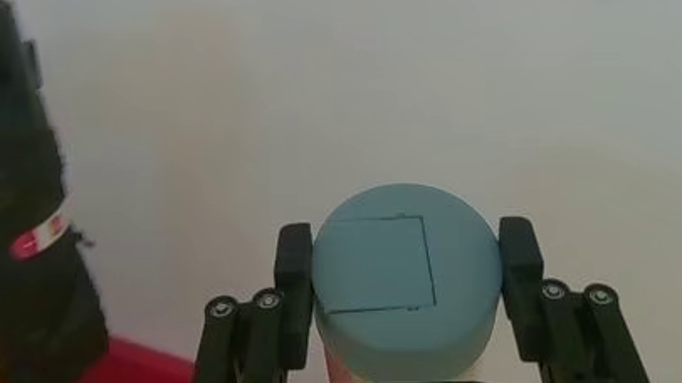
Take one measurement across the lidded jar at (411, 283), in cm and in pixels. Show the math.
True size ~ 4.4 cm
Opposite edges: (314, 283), (501, 283)
Size in the image = 501 - 314 = 187 px
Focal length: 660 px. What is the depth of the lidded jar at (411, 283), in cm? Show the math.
Depth = focal length * true size / size in the image = 660 * 4.4 / 187 = 15.5 cm
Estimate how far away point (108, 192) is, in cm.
44.0
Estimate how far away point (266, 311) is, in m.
0.145
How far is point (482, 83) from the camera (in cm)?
35.5
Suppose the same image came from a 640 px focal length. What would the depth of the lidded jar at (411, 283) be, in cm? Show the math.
Depth = focal length * true size / size in the image = 640 * 4.4 / 187 = 15.1 cm
